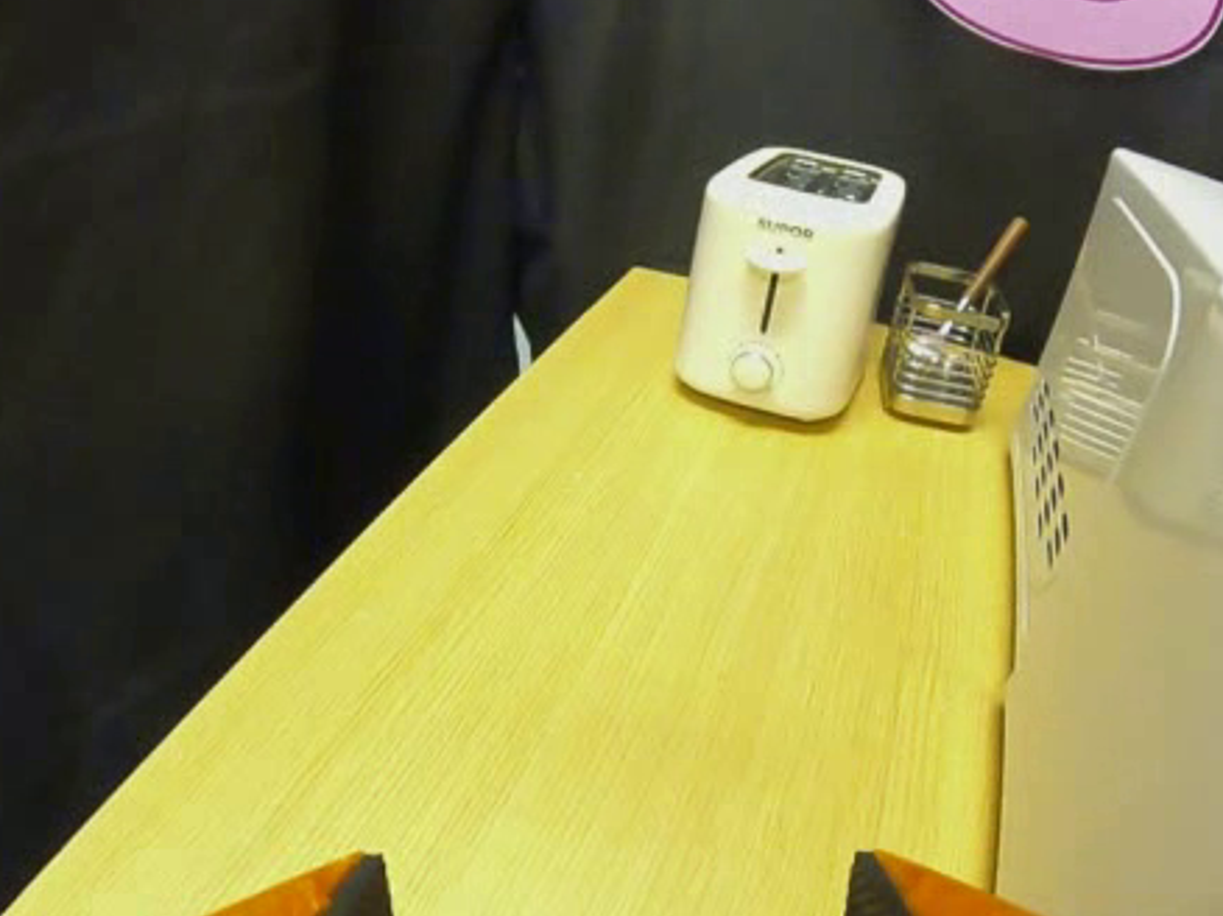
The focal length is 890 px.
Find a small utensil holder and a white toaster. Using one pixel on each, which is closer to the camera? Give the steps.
Small utensil holder: at (945, 325), depth ≈ 59.5 cm
White toaster: at (797, 235), depth ≈ 51.2 cm
Compare the depths: 51.2 < 59.5
Closer: white toaster
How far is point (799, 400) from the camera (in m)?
0.571
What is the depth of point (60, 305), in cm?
37.9
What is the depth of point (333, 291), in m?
0.618
